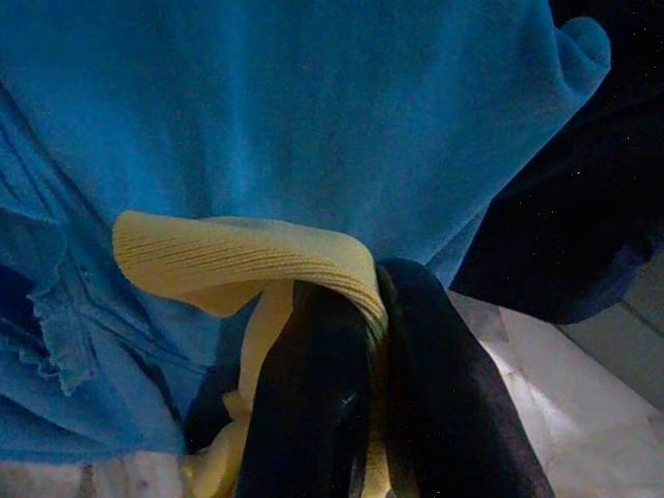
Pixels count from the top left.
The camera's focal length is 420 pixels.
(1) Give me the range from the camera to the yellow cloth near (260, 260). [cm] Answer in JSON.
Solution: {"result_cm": 7}
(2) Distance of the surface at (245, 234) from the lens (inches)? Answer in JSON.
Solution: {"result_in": 3}
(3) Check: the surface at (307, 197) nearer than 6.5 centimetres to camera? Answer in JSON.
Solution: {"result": false}
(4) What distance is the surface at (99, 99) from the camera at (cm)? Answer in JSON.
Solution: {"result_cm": 10}
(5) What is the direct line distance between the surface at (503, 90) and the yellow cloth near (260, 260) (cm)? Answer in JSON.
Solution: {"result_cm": 6}
